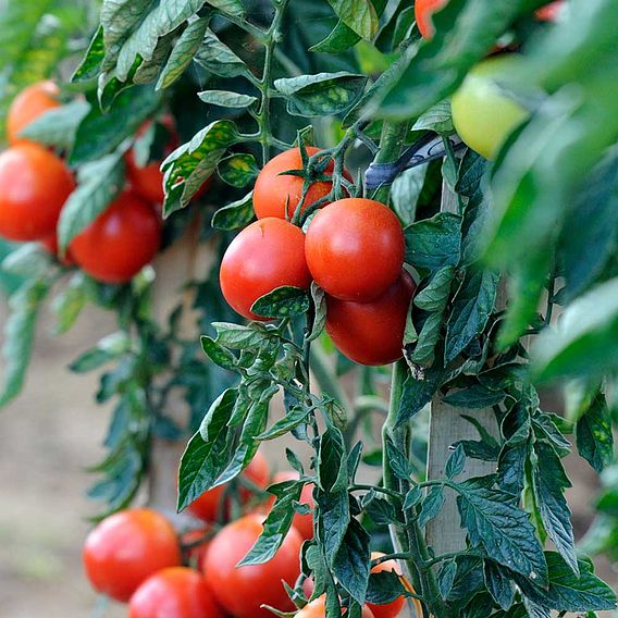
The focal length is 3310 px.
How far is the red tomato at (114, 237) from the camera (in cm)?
220.7
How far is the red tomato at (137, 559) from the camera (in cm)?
217.6
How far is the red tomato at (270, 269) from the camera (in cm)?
184.7
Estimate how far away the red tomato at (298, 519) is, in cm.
210.6
